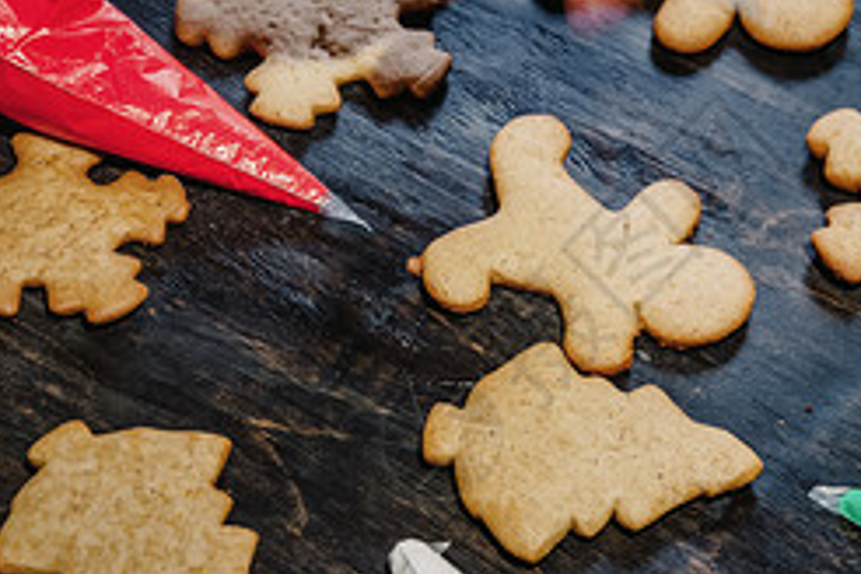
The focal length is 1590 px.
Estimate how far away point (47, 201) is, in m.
0.418
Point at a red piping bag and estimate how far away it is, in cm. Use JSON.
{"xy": [82, 71], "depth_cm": 42.3}
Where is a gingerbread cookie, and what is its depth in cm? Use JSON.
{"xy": [589, 257], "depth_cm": 41.3}
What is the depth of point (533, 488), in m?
0.380
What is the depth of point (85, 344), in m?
0.402
